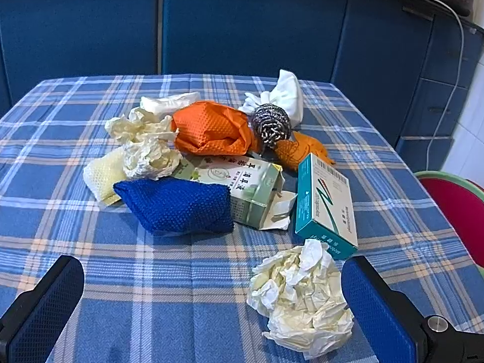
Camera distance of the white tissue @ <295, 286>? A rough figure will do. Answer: The white tissue @ <295, 286> has a depth from the camera of 0.15 meters.
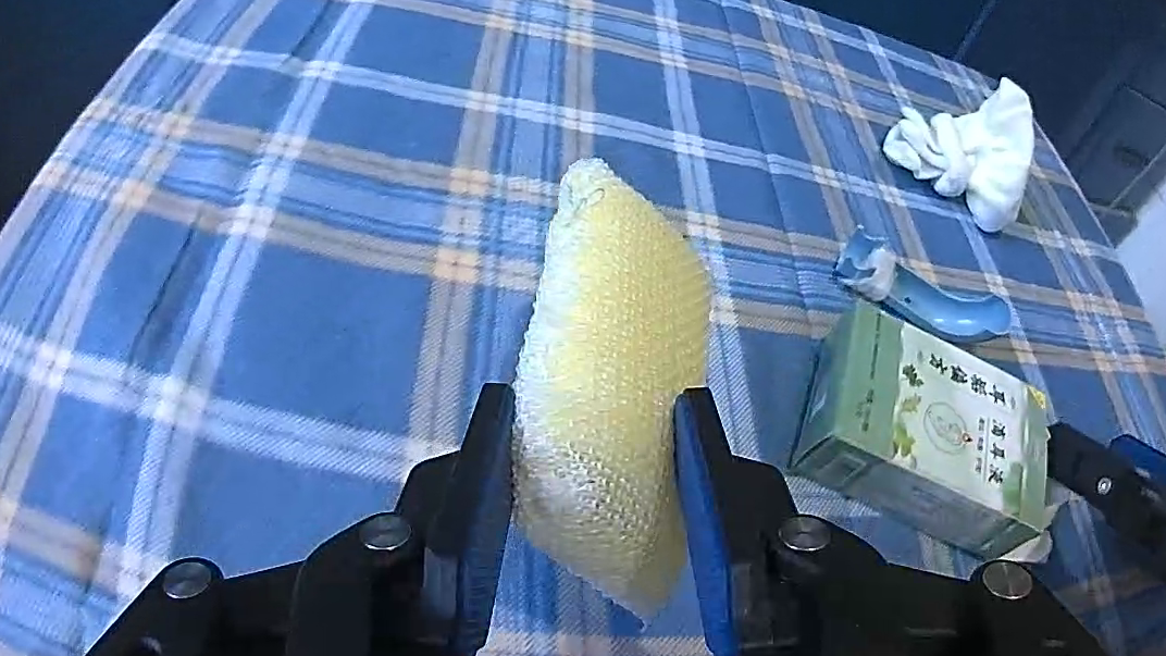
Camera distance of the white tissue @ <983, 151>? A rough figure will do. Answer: The white tissue @ <983, 151> has a depth from the camera of 0.29 meters.
